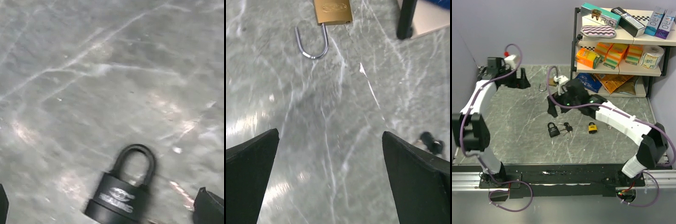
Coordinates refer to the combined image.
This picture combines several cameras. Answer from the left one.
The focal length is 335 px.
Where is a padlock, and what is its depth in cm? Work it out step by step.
Position in the image: (122, 192)
Edge pixels: (102, 174), (150, 198)
Size in pixels = sqrt((150 - 102)^2 + (198 - 174)^2) = 54 px
Actual size ≈ 5.3 cm
Depth = focal length * actual size / size in pixels = 335 * 5.3 / 54 = 32.9 cm
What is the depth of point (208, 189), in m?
0.332
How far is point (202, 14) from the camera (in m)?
0.344
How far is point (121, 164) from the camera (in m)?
0.347
